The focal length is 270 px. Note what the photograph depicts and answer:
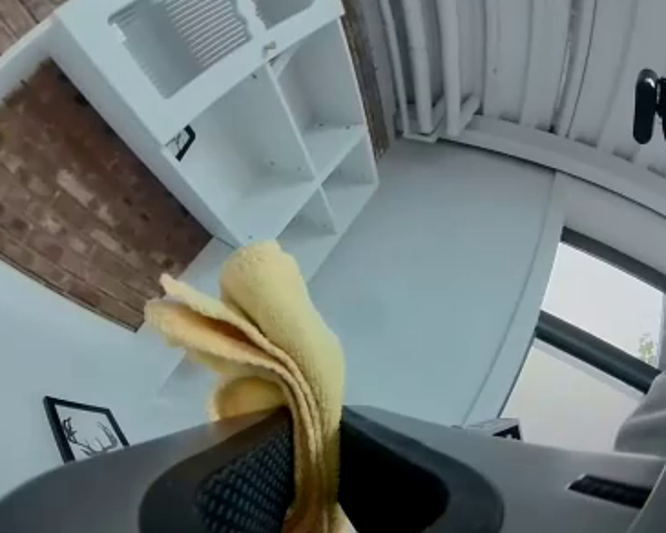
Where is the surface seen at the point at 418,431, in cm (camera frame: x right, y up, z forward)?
(2.8, -5.2, 7.8)

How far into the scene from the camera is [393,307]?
1.204 meters

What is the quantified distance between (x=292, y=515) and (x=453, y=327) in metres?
1.142

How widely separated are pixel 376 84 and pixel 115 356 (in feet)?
5.824

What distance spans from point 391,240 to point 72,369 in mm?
1349

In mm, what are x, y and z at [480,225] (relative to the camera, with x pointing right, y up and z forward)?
(748, 208, 1316)

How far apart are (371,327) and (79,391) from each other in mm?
1034

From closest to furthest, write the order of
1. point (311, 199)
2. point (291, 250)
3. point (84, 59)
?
point (84, 59), point (311, 199), point (291, 250)

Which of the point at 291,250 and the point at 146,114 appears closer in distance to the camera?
the point at 146,114

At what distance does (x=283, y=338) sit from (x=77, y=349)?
77.7 centimetres

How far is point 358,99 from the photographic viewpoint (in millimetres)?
858

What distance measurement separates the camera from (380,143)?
169.4 centimetres

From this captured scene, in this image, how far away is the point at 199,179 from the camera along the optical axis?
755mm

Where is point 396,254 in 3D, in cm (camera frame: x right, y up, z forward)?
(31.4, 5.9, 134.4)

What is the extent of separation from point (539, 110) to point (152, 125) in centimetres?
192.1

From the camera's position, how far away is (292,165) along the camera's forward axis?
2.766 feet

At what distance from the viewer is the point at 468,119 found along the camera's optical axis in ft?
4.795

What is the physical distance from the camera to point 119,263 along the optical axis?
27.54 inches

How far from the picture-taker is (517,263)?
3.815 feet

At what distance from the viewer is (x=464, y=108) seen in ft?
4.800

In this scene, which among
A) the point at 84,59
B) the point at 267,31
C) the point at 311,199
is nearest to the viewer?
the point at 84,59

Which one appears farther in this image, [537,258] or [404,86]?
[404,86]

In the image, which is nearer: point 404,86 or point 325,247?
point 325,247
